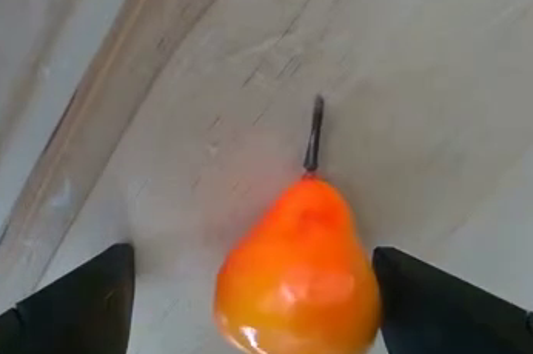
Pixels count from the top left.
**Question:** If I wanted my jaws lined up with the orange pear seen at <298, 279>, how far would I slide sideways? (in centimetres)
**Answer:** right: 0.6 cm

